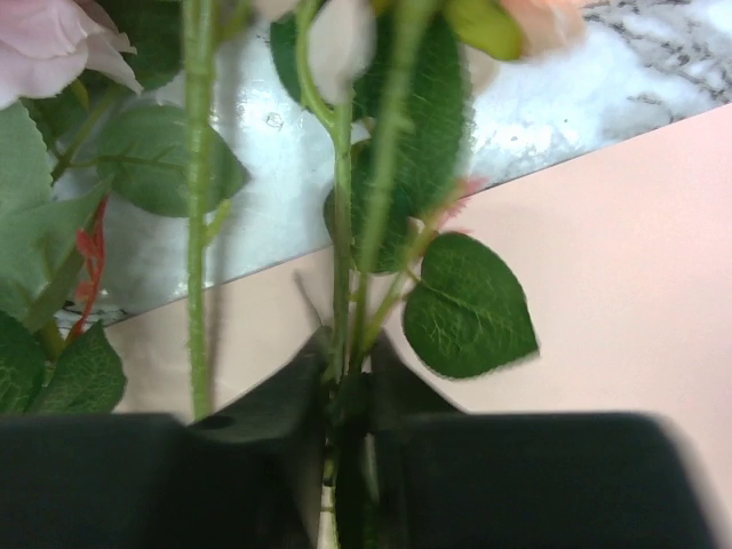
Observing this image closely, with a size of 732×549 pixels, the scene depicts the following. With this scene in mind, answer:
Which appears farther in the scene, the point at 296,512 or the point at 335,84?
the point at 335,84

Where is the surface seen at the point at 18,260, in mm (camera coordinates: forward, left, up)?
(103, 81, 4)

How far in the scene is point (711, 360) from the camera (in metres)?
0.17

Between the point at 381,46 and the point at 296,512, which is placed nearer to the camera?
the point at 296,512

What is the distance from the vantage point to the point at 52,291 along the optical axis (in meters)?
0.11

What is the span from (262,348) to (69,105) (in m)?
0.09

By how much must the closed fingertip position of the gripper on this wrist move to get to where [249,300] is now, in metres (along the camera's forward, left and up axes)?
(0.000, 0.034, 0.012)

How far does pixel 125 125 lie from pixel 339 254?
0.07 metres

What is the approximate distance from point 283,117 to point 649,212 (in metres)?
0.12

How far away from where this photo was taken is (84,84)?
121 millimetres

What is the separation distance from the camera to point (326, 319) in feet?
0.50

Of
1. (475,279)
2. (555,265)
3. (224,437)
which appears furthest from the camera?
(555,265)

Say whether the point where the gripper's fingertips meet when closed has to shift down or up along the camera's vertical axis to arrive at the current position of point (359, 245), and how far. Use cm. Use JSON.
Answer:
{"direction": "up", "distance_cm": 2.8}

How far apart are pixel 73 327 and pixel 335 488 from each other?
8.9 cm

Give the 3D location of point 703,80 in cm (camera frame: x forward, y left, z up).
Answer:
(13.2, -10.0, 5.8)

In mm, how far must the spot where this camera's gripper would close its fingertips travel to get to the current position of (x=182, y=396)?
66

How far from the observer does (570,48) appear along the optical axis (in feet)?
0.42

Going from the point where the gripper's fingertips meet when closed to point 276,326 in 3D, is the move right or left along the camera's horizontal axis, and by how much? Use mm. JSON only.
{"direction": "left", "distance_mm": 26}

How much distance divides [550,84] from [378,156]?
6.0 centimetres

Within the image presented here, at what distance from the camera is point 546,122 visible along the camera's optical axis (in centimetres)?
13.4

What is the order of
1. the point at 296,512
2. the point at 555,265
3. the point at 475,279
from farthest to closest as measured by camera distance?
the point at 555,265 → the point at 475,279 → the point at 296,512

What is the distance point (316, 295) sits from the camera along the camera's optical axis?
0.491ft

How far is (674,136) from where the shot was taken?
0.14 meters

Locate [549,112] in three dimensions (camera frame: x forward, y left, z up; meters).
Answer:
(0.133, -0.054, 0.049)

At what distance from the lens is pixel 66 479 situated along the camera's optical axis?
0.102ft

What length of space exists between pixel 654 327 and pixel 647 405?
0.03 meters
